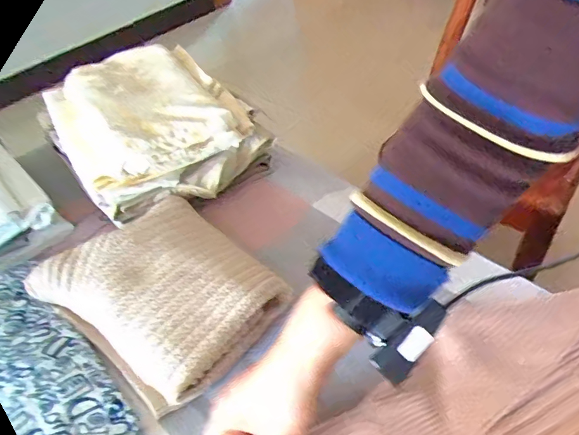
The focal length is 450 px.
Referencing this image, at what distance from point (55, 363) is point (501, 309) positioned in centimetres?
45.0

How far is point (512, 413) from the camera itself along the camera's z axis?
402mm

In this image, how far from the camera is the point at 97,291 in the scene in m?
0.475

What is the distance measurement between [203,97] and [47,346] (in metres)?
0.352

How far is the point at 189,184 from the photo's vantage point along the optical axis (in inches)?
23.58

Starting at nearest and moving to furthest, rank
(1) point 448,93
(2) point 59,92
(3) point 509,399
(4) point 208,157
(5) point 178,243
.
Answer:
(1) point 448,93 → (3) point 509,399 → (5) point 178,243 → (4) point 208,157 → (2) point 59,92

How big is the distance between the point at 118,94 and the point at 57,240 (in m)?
0.213

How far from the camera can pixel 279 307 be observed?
48.7 centimetres

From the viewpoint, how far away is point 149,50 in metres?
0.696

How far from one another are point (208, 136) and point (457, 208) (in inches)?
13.52

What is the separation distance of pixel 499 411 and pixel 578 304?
0.161 meters

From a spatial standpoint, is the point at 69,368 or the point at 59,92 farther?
the point at 59,92

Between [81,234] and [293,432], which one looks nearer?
[293,432]

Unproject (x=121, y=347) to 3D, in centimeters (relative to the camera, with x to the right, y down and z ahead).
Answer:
(-16.1, 12.5, 43.7)

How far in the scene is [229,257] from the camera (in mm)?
503

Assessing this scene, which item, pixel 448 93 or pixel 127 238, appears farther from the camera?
pixel 127 238

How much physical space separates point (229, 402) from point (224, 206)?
297 mm

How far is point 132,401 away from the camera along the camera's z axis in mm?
436

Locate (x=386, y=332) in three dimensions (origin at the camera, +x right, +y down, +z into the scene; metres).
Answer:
(0.073, 0.087, 0.343)

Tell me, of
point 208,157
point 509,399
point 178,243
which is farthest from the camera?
point 208,157

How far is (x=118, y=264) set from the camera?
494 mm

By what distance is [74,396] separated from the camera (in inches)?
16.86

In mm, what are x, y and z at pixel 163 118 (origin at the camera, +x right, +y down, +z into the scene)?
(-159, -124, 572)
